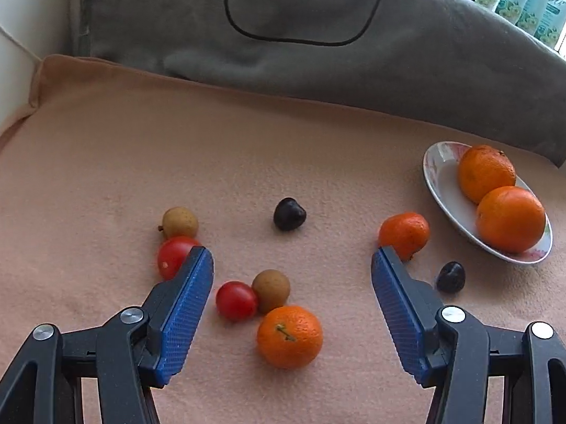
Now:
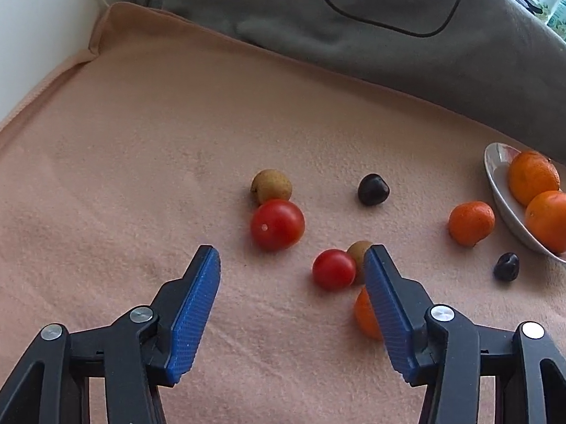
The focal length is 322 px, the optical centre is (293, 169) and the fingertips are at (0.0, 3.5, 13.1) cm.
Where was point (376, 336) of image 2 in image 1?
[283, 365]
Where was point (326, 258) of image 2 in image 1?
[225, 291]
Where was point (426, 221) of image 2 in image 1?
[353, 239]
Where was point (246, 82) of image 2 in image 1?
[169, 118]
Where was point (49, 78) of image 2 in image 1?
out of view
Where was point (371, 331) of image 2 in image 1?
[273, 360]
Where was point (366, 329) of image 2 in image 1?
[268, 358]
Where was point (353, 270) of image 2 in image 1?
[253, 300]
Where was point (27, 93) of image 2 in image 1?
out of view
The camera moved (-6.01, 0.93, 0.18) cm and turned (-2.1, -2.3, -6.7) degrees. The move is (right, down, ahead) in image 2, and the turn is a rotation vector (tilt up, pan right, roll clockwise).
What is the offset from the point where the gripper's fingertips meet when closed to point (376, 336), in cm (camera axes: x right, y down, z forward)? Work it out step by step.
Same point in image 1: (283, 365)
Lens distortion: too large to triangulate
Depth by eye ≈ 15.8 cm
Right of the camera ≈ 4.7 cm
Down from the camera ≈ 9.3 cm
Offset = (right, down, depth) − fingertips = (4.7, 9.3, 15.8) − (0.0, 3.5, 13.1) = (4.7, 5.8, 2.7) cm
Is that point where the fingertips would close? no
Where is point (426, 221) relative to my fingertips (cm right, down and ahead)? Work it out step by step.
Same point in image 1: (353, 239)
Lens distortion: too large to triangulate
Depth by eye ≈ 25.1 cm
Right of the camera ≈ 11.2 cm
Down from the camera ≈ 4.4 cm
Offset = (right, down, depth) − fingertips = (11.2, 4.4, 25.1) − (0.0, 3.5, 13.1) = (11.2, 0.9, 12.0) cm
Is that point where the fingertips would close? no
